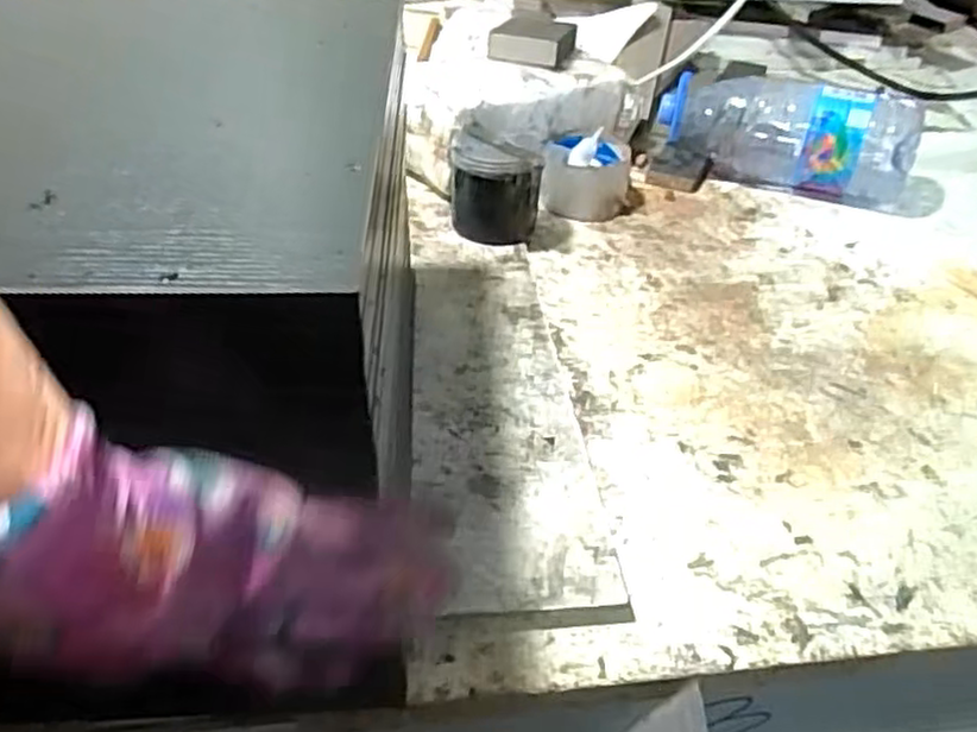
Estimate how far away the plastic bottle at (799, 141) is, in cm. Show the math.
Edge pixels: (683, 112), (915, 159)
Physical size ≈ 24.0 cm
Size in pixels = √((915 - 683)² + (159 - 112)²) = 237 px
Focal length ≈ 840 px
Distance = focal length · physical size / size in pixels = 840 · 24.0 / 237 = 85.1 cm
